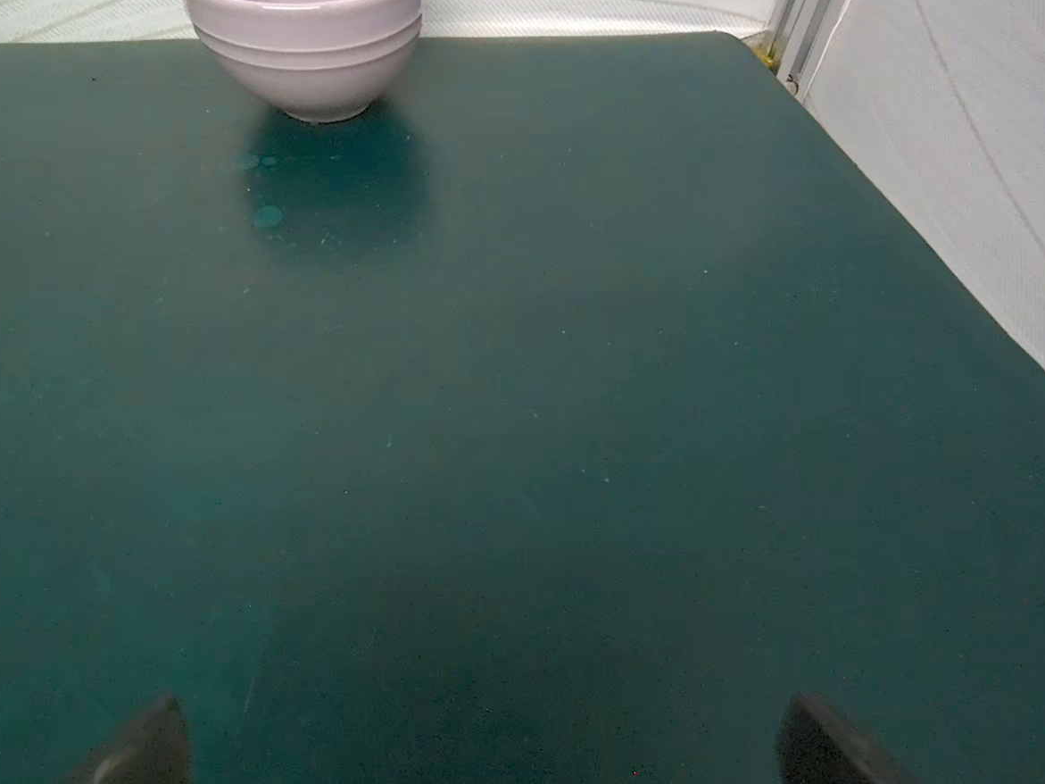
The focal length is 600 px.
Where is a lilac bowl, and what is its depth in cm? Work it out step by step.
Pixel: (301, 11)
Edge pixels: (184, 4), (421, 26)
Span in pixels = √((421 − 184)² + (26 − 4)²) = 238 px
True span ≈ 11.6 cm
Depth = focal length × true span ÷ span in pixels = 600 × 11.6 ÷ 238 = 29.2 cm
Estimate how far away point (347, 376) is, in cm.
23.1
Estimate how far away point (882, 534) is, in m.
0.203
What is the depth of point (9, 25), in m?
0.389
